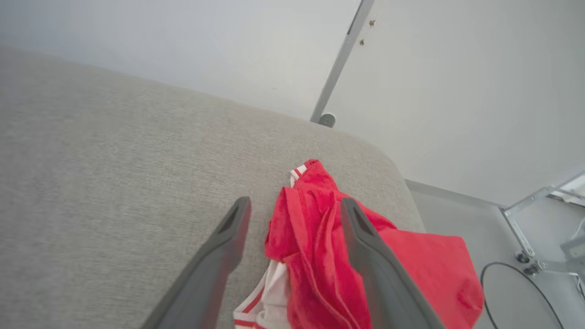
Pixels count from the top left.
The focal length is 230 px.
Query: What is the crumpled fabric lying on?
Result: It is lying on a flat grey surface that looks covered in cloth.
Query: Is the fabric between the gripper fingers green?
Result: No, the fabric there is mainly red, with some white.
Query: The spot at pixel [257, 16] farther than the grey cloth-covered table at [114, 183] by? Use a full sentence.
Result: The spot at pixel [257, 16] is more remote from the camera than the grey cloth-covered table at [114, 183] by 19.0cm.
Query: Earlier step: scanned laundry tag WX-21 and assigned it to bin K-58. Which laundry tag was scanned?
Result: The scanned laundry tag was WX-21.
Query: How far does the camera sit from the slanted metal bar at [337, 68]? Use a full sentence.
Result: The z-distance from the camera to the slanted metal bar at [337, 68] is 48.6cm.
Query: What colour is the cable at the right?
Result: The cable is black.
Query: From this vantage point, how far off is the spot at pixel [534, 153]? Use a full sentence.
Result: The distance from the camera to the spot at pixel [534, 153] is 73.9cm.
